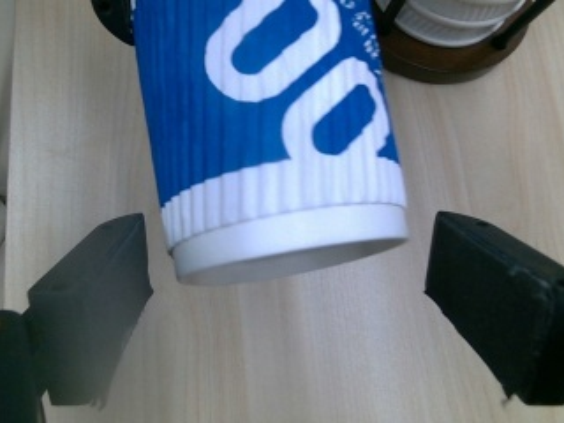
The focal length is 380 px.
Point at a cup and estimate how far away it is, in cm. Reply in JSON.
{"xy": [275, 157], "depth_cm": 7.4}
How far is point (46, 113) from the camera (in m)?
0.194
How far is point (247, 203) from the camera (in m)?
0.074
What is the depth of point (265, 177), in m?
0.074
